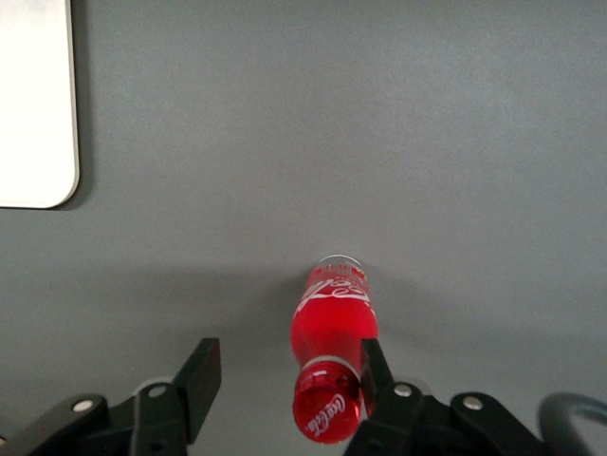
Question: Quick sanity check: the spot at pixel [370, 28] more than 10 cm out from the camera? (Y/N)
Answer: Y

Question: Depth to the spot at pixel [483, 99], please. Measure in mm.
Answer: About 297 mm.

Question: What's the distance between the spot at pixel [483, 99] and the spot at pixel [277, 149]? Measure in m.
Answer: My estimate is 0.175 m.

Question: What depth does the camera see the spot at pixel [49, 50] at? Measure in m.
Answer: Maybe 0.324 m.

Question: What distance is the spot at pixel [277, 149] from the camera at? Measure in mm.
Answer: It's roughly 317 mm from the lens.

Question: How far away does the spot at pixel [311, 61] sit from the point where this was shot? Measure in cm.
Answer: 30.6 cm, roughly.

